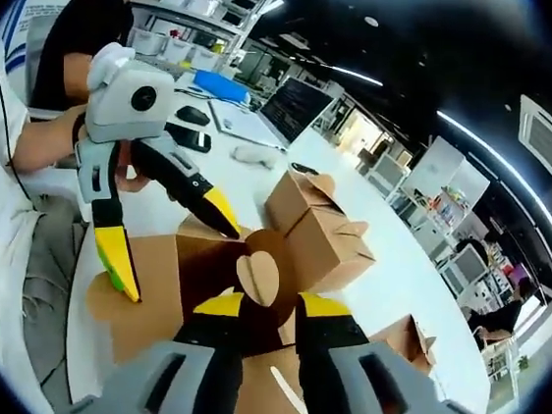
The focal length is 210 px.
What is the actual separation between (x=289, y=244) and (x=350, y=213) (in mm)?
352

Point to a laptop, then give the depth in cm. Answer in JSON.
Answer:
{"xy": [294, 109], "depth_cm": 71.0}

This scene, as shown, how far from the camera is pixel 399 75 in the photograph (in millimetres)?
2851

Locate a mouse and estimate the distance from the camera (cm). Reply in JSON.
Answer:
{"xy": [191, 114], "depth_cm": 48.4}

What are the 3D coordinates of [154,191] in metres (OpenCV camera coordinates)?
(-0.175, -0.020, 0.263)

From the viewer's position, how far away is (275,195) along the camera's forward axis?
368 mm

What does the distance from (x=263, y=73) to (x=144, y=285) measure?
6.305m

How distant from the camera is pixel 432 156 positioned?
388.7 centimetres

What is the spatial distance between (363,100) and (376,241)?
18.778ft

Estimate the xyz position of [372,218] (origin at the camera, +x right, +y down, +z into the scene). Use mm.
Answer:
(353, 44, 700)

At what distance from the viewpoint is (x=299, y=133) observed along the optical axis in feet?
2.141

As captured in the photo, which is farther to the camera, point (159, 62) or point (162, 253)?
point (159, 62)

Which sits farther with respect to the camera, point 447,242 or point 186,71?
point 447,242

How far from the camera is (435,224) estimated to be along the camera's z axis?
2371mm

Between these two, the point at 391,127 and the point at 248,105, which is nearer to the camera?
the point at 248,105

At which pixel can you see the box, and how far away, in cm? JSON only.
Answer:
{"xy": [166, 284], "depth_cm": 11.2}

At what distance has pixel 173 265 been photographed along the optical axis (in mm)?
124

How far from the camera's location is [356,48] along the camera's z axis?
2.977m

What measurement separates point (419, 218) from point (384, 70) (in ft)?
10.767

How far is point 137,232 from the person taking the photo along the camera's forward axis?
0.661 ft
